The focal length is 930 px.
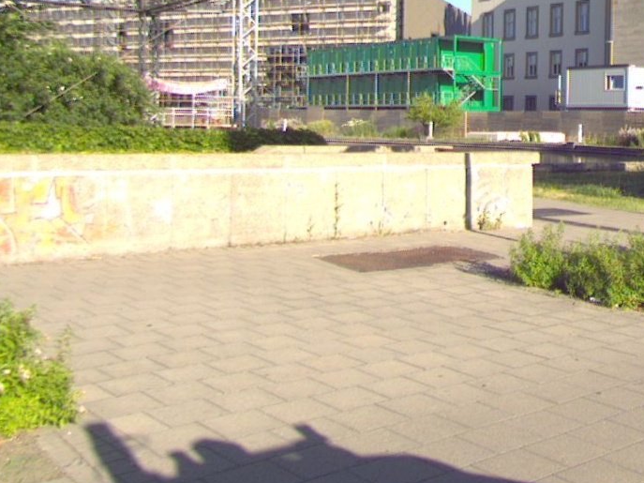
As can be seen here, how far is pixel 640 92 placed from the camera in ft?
195

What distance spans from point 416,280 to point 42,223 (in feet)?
11.3

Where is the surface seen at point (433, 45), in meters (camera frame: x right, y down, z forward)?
(9.03, -15.37, 75.39)

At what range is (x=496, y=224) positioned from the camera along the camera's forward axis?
11.6 meters

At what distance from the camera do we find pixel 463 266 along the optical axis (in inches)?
339

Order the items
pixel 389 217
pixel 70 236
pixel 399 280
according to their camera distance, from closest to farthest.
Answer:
1. pixel 399 280
2. pixel 70 236
3. pixel 389 217

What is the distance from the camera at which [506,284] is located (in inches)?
303

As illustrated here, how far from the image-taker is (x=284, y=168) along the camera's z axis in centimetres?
1014

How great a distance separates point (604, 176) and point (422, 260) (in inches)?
484

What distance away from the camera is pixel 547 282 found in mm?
7798

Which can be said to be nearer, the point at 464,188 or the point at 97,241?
the point at 97,241

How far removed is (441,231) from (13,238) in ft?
14.5

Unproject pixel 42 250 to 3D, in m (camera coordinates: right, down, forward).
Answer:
(-2.41, 0.05, 9.10)

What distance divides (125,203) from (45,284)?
5.60 feet

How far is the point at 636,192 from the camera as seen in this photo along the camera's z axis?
1708cm

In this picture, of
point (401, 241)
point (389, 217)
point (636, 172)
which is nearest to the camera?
point (401, 241)

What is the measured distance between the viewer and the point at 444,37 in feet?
247

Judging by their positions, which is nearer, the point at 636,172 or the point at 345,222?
the point at 345,222

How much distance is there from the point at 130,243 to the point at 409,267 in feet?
8.87

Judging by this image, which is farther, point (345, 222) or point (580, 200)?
point (580, 200)

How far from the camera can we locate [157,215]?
9.55 meters

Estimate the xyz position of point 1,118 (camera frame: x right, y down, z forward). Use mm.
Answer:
(-4387, -1712, 14269)

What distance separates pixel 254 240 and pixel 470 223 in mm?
2820
